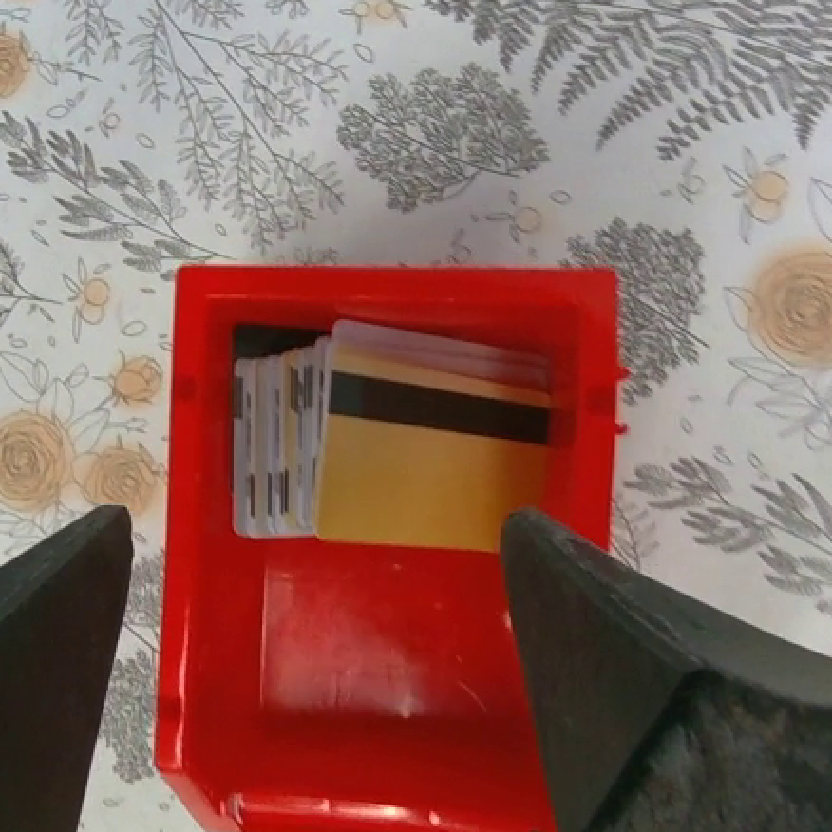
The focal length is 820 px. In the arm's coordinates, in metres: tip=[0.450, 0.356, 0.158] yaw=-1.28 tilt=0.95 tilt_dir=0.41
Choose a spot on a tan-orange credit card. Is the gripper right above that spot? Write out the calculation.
Tan-orange credit card: pixel (432, 464)
Going straight down, the gripper lands at: (374, 503)
Gap right in the picture: about 0.016 m
Gap up in the picture: about 0.011 m
Picture right, in the arm's axes = (cos(yaw), sin(yaw)) = (cos(-1.28), sin(-1.28)) = (0.287, -0.958)
Picture up, in the arm's axes = (-sin(yaw), cos(yaw)) = (0.958, 0.287)
Move = gap right * picture right + gap up * picture up = 0.016 * (0.287, -0.958) + 0.011 * (0.958, 0.287) = (0.015, -0.012) m
Goal = tip + move = (0.450, 0.356) + (0.015, -0.012) = (0.465, 0.344) m
Distance to move = sqrt(0.015^2 + (-0.012)^2) = 0.019 m
Lined up (within 0.02 m)? 0.019 < 0.02, so yes
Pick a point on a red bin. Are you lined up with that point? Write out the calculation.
Red bin: pixel (342, 707)
Going straight down, the gripper lands at: (374, 503)
Gap right in the picture: about -0.019 m
Gap up in the picture: about -0.076 m
Picture right, in the arm's axes = (cos(yaw), sin(yaw)) = (cos(-1.28), sin(-1.28)) = (0.287, -0.958)
Picture up, in the arm's axes = (-sin(yaw), cos(yaw)) = (0.958, 0.287)
Move = gap right * picture right + gap up * picture up = -0.019 * (0.287, -0.958) + (-0.076) * (0.958, 0.287) = (-0.078, -0.004) m
Goal = tip + move = (0.450, 0.356) + (-0.078, -0.004) = (0.372, 0.352) m
Distance to move = sqrt((-0.078)^2 + (-0.004)^2) = 0.078 m
Lined up (within 0.02 m)? 0.078 >= 0.02, so no
